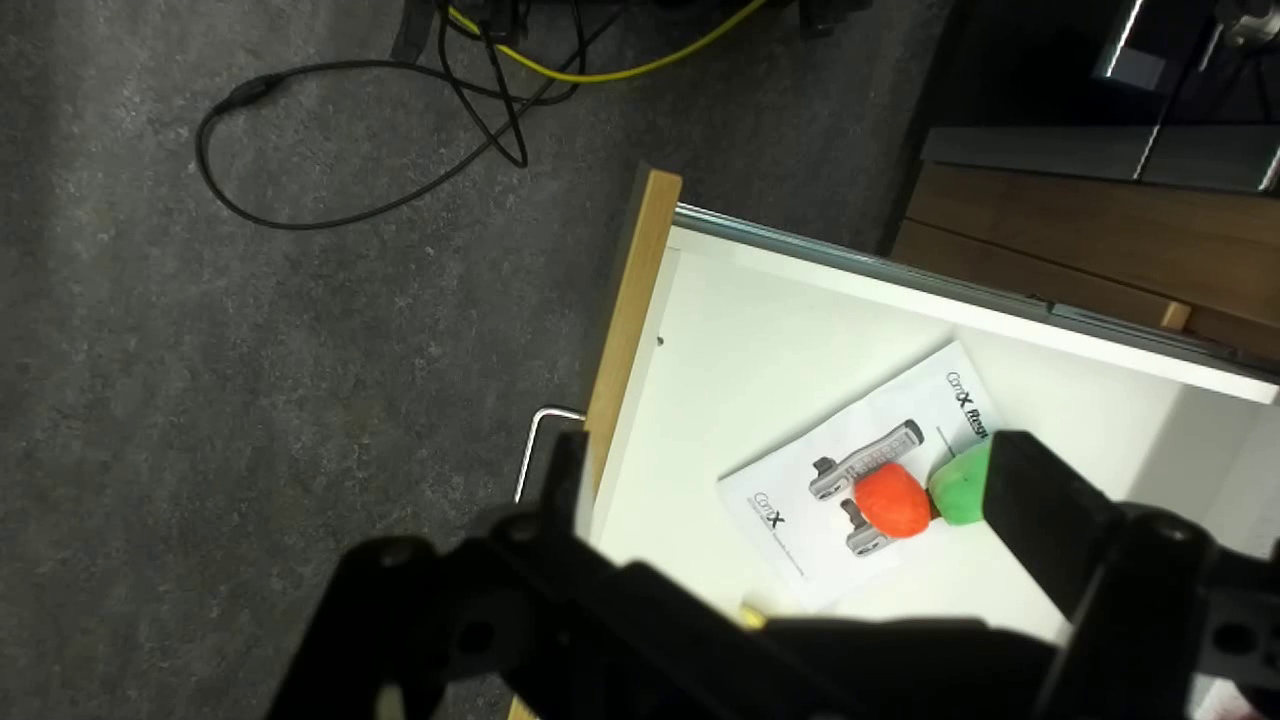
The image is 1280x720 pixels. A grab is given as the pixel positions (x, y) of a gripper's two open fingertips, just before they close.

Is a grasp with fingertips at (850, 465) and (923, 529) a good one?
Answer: Yes

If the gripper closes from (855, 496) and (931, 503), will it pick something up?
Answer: No

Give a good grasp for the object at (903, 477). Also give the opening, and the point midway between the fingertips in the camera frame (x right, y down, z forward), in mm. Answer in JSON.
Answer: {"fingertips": [[851, 520], [927, 470]], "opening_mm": 68, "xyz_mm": [186, 102, 554]}

